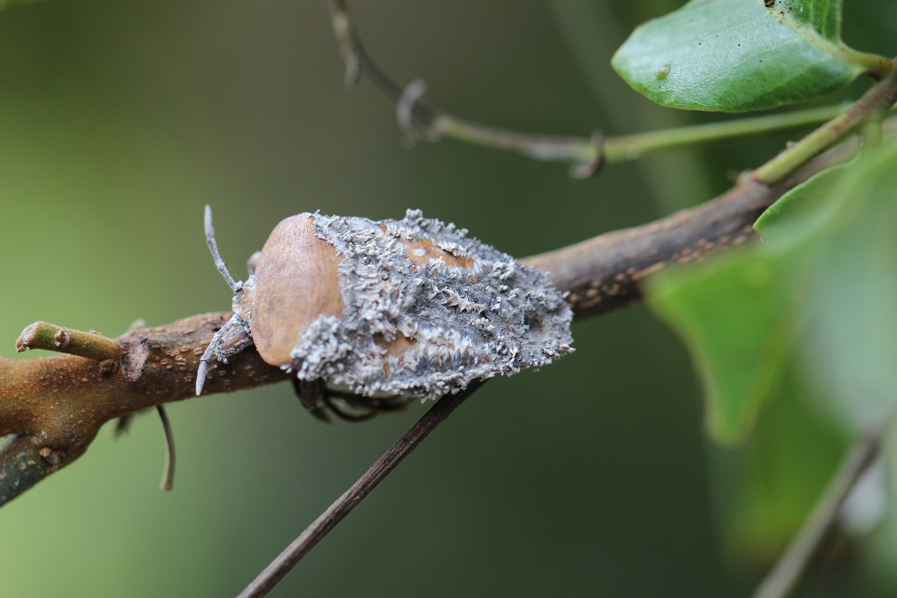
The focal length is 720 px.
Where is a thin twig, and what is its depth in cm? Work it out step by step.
Pixel: (356, 493)
Opposite edges: (238, 597), (482, 382)
Apparent span = √((482 − 238)² + (597 − 382)²) = 325 px
True span ≈ 2.4 cm
Depth = focal length × true span / apparent span = 720 × 2.4 / 325 = 5.3 cm
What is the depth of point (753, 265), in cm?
4.3
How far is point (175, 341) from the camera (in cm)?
6.3
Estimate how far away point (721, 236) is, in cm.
7.5
